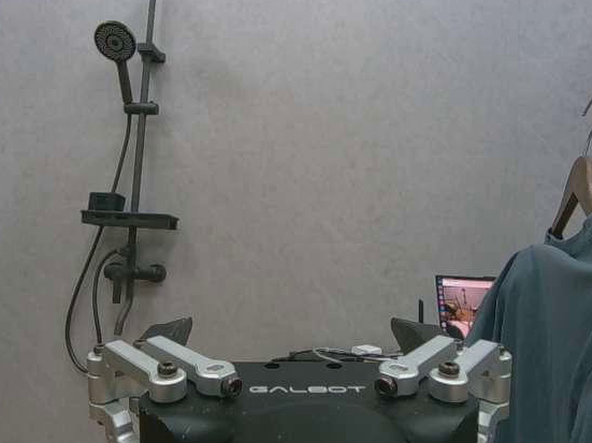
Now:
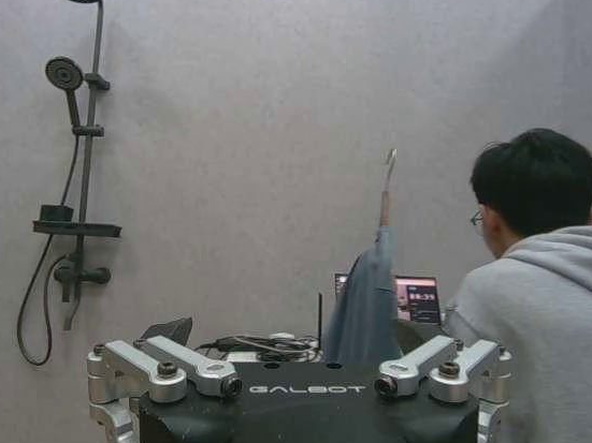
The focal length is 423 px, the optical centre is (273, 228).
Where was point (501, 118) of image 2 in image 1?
out of view
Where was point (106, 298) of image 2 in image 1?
[162, 299]
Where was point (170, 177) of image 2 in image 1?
[233, 160]
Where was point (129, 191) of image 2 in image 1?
[187, 177]
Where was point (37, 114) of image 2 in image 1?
[86, 92]
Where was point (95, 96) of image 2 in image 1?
[148, 68]
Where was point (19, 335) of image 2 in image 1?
[68, 338]
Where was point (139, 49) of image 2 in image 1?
[197, 15]
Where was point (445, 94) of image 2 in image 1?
[571, 53]
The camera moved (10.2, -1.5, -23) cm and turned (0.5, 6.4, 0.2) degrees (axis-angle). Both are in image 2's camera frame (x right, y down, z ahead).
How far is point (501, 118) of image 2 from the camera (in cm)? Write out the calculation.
Same point in image 1: out of view, so can't triangulate
Depth ~ 161.1 cm
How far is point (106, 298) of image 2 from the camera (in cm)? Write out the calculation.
Same point in image 1: (162, 299)
Lens distortion: small
Without the rotation = (162, 299) rotated by (-0.5, -6.4, -0.2) degrees = (110, 306)
Parallax in y = 306 - 298 = 8 px, too small to triangulate
Depth ~ 151.2 cm
